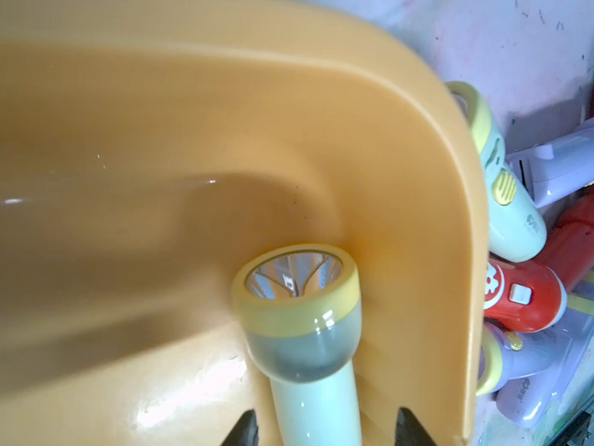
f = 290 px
Question: Which side of the fingers is the pale green flashlight @ x=317, y=401 on, and how far over in centimetres?
Answer: Left: 0.3 centimeters

Question: The pale green flashlight @ x=317, y=401 is how far from the camera in centimetres?
Answer: 10.9 centimeters

